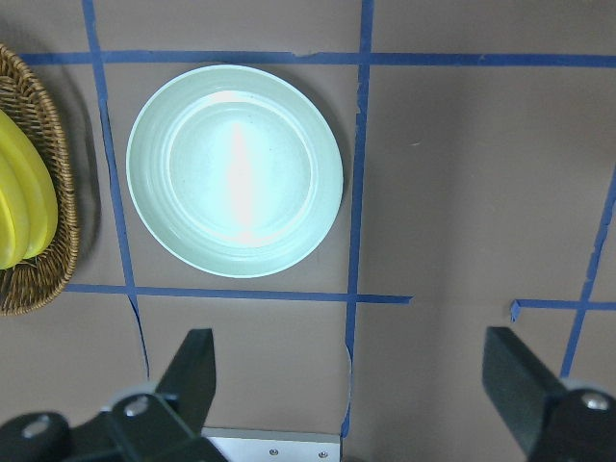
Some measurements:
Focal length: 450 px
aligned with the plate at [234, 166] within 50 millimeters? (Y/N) N
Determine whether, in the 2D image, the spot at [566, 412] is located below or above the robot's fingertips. In the 2D image, the spot at [566, 412] is below the robot's fingertips.
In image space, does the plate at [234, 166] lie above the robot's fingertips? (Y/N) Y.
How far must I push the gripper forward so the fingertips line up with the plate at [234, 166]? Looks like 27.5 centimeters.
